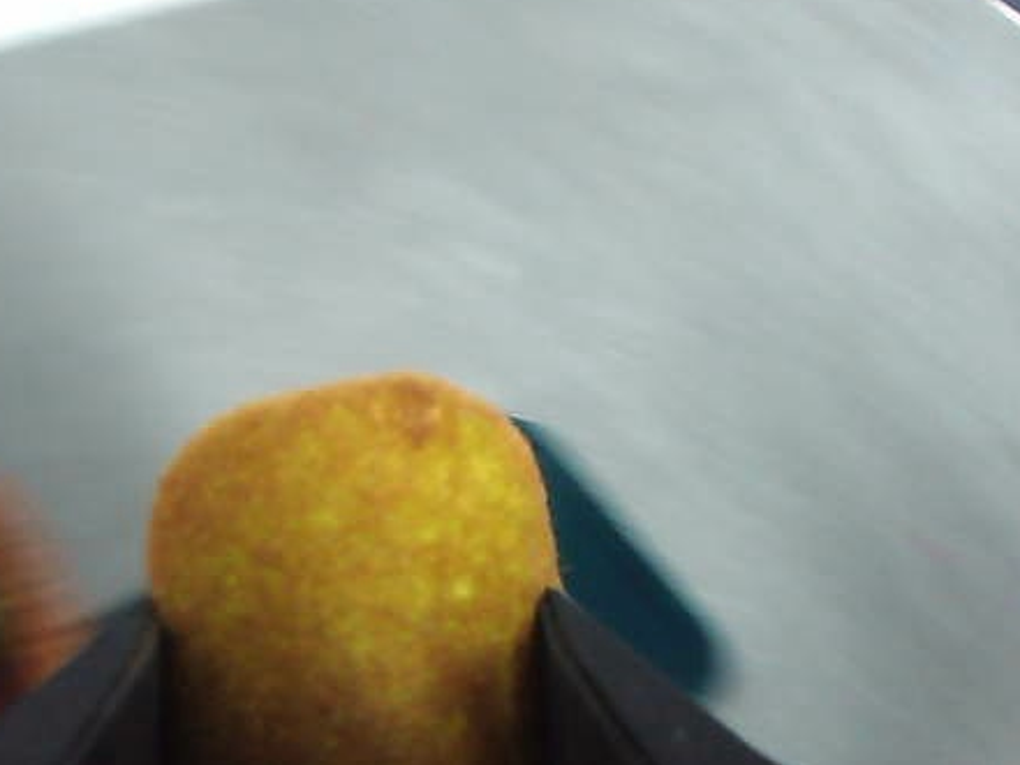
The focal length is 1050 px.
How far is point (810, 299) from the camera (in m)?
0.635
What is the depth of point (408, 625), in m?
0.104
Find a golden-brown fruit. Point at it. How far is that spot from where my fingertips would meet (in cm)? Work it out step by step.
Where the fingertips would meet: pixel (363, 625), depth: about 12.3 cm
Golden-brown fruit: pixel (350, 544), depth: about 10.7 cm
Forward = object depth - fingertip depth = 10.7 - 12.3 = -1.6 cm
Right of the fingertips: about -0.1 cm
Down from the fingertips: about -1.2 cm
Distance = sqrt(forward^2 + right^2 + down^2) = sqrt((-1.6)^2 + (-0.1)^2 + (-1.2)^2) = 2.0 cm
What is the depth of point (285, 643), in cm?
10.5
